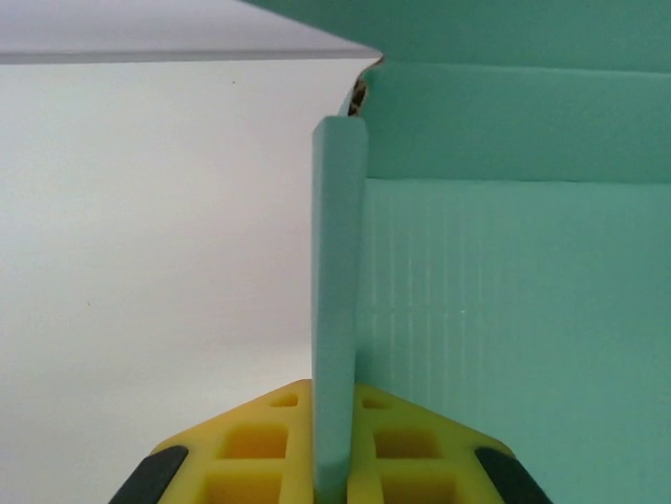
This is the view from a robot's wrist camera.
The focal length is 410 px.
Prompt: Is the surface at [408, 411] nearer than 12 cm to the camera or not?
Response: Yes

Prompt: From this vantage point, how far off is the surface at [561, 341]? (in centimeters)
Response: 13.1 cm from the camera.

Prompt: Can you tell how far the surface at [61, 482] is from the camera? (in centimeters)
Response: Looks like 22.5 cm.

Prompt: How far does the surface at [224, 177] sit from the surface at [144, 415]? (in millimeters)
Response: Roughly 183 mm in a straight line.

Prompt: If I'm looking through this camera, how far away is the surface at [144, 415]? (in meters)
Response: I'd estimate 0.245 m.

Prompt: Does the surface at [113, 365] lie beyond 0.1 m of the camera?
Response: Yes

